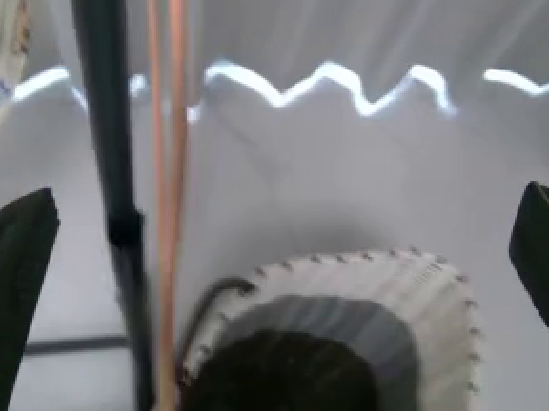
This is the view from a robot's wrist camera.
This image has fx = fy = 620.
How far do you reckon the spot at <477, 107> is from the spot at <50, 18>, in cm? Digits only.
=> 92.2
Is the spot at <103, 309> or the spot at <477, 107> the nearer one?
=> spot at <103, 309>
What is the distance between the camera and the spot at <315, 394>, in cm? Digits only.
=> 106.0
